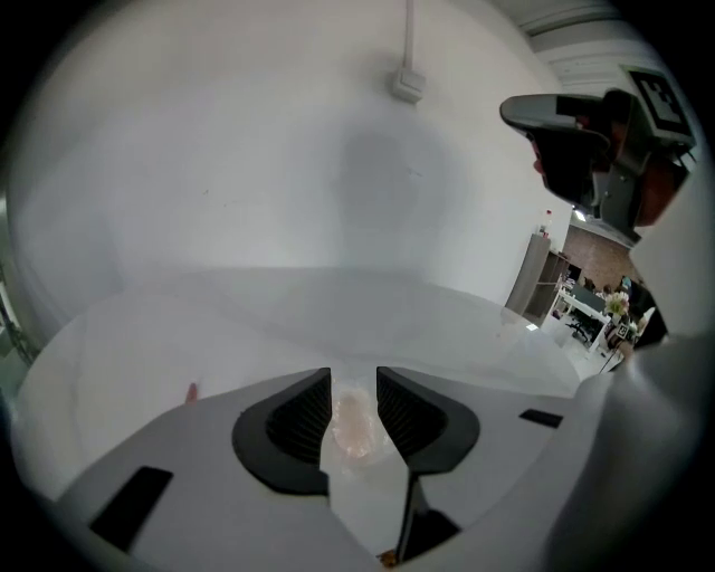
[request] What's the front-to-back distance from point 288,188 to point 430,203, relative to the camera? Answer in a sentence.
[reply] That's about 11.2 centimetres.
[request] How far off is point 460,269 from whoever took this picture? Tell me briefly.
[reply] Depth: 66.5 centimetres.
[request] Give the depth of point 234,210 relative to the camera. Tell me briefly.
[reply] Depth: 37.6 centimetres.
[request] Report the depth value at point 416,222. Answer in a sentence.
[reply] The depth is 52.2 centimetres.
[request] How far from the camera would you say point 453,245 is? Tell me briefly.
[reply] Approximately 59.8 centimetres.
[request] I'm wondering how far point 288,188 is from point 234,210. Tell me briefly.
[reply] 16.2 centimetres
